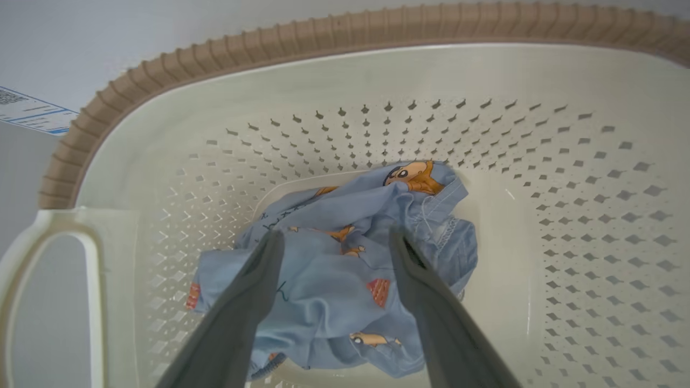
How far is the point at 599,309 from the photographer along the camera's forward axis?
0.141m

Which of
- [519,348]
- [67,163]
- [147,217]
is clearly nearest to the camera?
[67,163]

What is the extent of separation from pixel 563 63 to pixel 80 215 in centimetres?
20.5

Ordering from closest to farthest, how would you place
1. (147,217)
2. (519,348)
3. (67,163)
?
(67,163) < (147,217) < (519,348)

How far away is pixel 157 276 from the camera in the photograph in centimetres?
15.0

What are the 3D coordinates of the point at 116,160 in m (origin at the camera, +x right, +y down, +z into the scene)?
(-0.101, -0.012, 0.115)

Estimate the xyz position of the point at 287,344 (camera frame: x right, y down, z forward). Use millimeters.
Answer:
(-27, 78, 129)

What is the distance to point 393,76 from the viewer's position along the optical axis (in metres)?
0.102

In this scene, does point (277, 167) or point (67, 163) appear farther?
point (277, 167)

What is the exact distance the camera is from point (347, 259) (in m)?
0.149

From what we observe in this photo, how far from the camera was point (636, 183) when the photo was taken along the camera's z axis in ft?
0.359

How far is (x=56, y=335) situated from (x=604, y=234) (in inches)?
10.68

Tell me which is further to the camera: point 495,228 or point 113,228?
point 495,228

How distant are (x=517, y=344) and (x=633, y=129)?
0.167 meters

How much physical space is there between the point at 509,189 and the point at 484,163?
0.032 m

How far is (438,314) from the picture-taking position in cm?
6.8

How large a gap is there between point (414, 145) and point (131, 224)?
0.165 meters

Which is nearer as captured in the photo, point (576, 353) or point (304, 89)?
point (304, 89)

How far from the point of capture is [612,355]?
5.19 inches

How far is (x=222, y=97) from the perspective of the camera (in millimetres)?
109

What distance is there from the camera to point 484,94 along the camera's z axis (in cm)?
11.1

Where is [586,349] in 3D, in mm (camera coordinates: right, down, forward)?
(146, 97, 148)

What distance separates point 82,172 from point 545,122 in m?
0.210
